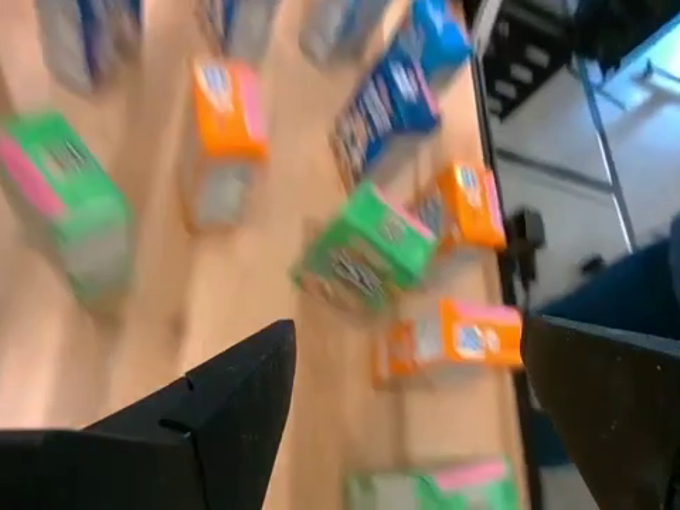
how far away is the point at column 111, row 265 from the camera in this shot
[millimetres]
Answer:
Around 319 millimetres.
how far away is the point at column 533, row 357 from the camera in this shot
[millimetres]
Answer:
Around 99 millimetres.
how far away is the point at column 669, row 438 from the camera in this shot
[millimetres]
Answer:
Around 59 millimetres.
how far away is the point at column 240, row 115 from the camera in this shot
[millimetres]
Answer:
Around 321 millimetres.
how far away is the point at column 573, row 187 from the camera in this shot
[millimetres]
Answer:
Around 2354 millimetres.
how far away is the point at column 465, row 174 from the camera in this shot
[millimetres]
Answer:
Around 373 millimetres.
